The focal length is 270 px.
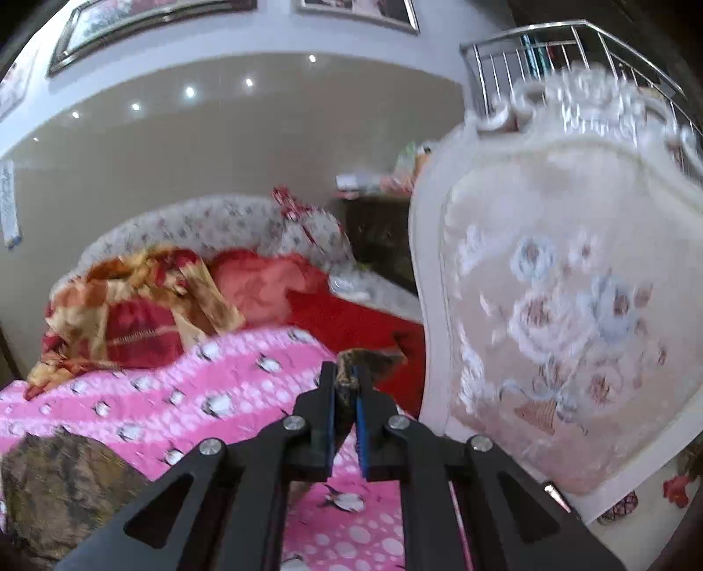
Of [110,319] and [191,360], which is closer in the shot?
[191,360]

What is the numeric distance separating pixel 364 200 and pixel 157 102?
1.027 metres

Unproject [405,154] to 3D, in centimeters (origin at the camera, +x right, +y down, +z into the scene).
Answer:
(32.2, -72.2, 117.6)

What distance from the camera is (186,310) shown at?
693 millimetres

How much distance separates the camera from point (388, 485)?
0.253 metres

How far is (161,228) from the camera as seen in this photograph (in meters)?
0.753

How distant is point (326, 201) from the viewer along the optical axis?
1.193 metres

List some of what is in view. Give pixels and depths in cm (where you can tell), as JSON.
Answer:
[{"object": "garment", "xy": [365, 363]}, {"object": "grey floral headboard", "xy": [211, 224], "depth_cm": 80.9}]

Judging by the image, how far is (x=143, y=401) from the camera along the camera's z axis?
1.197 ft

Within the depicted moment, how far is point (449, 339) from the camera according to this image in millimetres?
308

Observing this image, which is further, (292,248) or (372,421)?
(292,248)

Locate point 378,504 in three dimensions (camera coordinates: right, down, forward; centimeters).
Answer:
(4.1, 22.3, 23.0)

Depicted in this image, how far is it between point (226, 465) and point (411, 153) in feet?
4.491

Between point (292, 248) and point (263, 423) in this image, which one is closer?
point (263, 423)

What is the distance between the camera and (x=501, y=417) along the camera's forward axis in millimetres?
262

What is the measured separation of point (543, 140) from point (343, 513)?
406 millimetres

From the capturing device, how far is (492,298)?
0.810ft

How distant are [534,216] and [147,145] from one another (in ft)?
4.153
